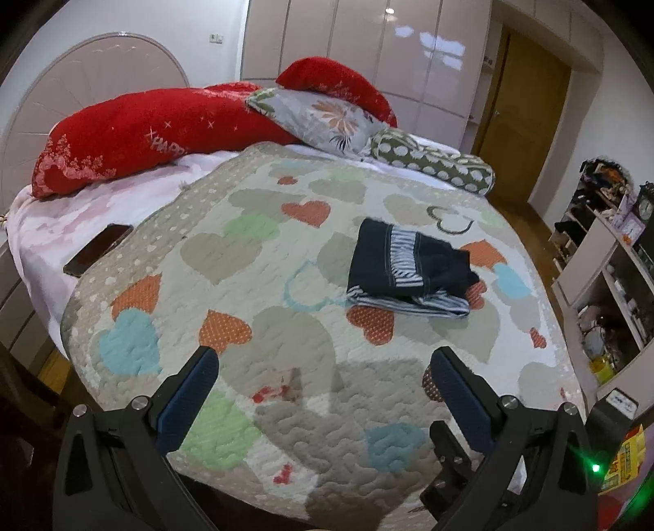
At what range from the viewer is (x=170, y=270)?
1.016 feet

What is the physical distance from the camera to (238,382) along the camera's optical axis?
0.22 meters

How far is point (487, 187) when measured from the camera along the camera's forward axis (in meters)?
0.66

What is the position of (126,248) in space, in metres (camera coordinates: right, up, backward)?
(-0.322, 0.043, -0.315)

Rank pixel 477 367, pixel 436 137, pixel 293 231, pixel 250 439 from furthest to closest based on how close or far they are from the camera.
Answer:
pixel 436 137
pixel 293 231
pixel 477 367
pixel 250 439

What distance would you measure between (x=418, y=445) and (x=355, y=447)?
0.06 meters

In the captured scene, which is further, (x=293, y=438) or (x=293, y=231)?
(x=293, y=231)

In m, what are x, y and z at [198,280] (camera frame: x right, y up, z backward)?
(-0.168, -0.007, -0.305)

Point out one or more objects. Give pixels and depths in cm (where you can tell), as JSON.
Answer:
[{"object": "spotted bolster", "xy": [437, 163], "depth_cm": 67.7}, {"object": "floral pillow", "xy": [323, 119], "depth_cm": 66.8}, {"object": "wooden door", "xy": [527, 123]}, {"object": "bed", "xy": [37, 229]}, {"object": "glossy wardrobe", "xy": [368, 49]}, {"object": "quilt", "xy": [254, 286], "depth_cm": 31.1}]

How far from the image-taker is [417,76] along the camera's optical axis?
147.8 cm

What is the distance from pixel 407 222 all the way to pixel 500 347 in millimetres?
299

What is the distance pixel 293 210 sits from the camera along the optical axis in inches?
17.90

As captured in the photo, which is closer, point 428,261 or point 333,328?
point 333,328

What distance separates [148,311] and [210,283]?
9.1 cm

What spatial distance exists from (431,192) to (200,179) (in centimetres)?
59.4

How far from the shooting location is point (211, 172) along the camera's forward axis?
51.9 cm

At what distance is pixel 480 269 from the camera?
395 mm

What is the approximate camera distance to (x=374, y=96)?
31.93 inches
